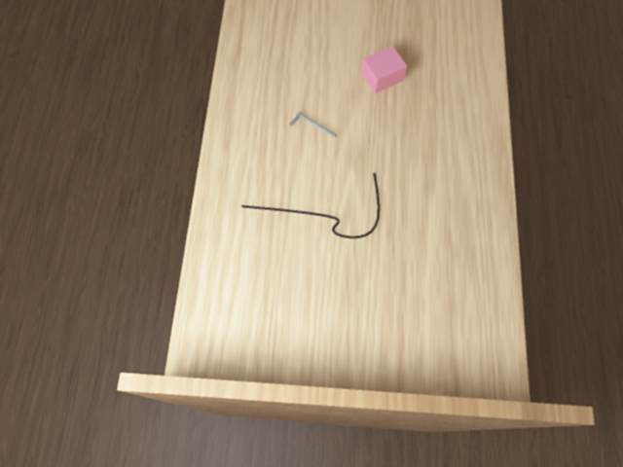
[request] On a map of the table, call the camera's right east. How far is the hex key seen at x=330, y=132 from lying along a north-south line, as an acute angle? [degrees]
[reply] 56
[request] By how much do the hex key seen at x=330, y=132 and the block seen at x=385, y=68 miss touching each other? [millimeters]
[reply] 113
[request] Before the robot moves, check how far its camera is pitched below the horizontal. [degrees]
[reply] 69
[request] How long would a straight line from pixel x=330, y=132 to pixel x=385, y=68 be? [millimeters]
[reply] 151
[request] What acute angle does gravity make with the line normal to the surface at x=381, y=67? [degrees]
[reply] 0
